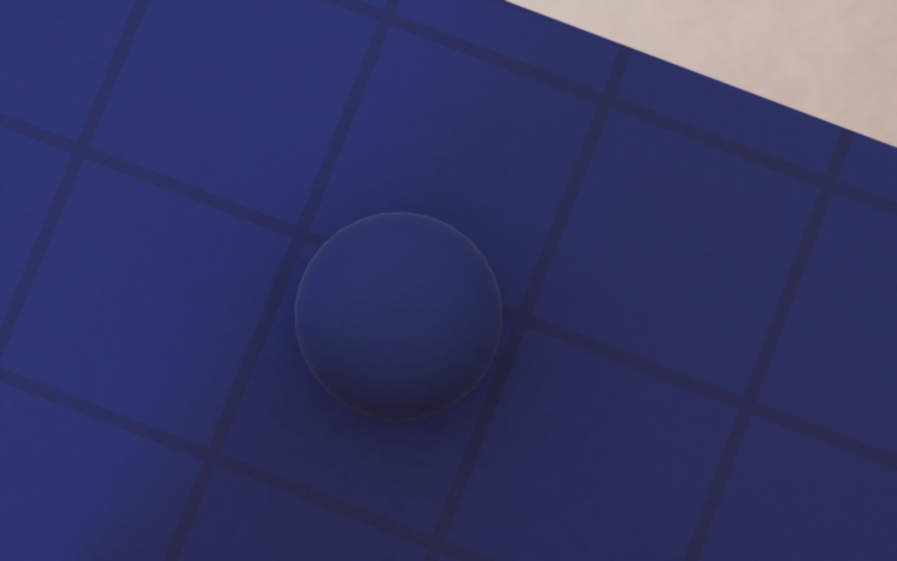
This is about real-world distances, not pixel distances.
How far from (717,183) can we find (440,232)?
0.066 meters

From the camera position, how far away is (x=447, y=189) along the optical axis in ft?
1.335

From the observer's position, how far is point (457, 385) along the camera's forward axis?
37.3cm

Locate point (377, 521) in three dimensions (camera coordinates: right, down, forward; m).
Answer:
(-0.014, 0.048, 0.399)

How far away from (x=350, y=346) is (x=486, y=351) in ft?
0.087

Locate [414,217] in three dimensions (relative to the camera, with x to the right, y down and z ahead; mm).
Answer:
(-6, -12, 378)

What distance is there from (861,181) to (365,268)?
0.108 meters

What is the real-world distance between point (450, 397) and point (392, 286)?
0.026 m

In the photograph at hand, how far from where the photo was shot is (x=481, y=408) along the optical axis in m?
0.401

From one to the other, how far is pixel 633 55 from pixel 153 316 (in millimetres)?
111

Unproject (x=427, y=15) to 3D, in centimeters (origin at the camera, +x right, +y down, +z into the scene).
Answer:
(-0.4, -5.4, 41.1)

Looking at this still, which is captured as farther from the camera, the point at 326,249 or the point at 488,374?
the point at 488,374

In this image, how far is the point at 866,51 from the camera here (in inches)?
40.89

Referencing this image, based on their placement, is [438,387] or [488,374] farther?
[488,374]

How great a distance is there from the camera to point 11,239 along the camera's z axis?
406 millimetres

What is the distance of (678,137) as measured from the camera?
0.408m

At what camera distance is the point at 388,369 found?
1.202 feet

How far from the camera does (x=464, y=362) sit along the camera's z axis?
0.371 metres

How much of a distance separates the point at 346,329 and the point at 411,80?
0.067m

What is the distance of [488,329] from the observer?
14.71 inches
